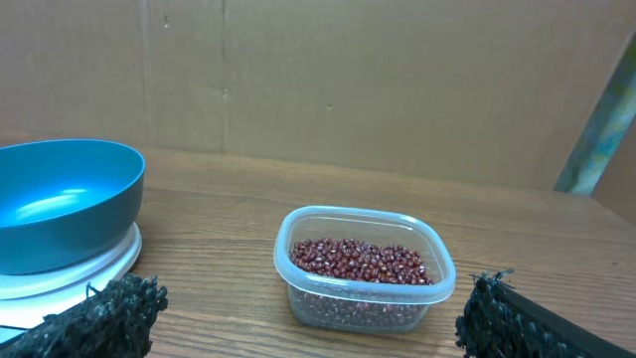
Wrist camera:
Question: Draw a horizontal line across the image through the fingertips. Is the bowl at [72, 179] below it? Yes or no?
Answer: no

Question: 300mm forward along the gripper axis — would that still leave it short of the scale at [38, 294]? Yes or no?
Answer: no

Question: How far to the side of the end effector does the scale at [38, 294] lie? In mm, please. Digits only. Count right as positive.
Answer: -229

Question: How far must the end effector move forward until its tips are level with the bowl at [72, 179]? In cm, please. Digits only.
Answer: 25.4

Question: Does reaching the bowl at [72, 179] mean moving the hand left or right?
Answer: left

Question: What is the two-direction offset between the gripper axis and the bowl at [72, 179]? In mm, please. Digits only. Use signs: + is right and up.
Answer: [-277, -82]

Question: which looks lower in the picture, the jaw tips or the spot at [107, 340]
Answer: the spot at [107, 340]

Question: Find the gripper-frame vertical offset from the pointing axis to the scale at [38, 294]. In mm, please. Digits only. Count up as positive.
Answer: -126

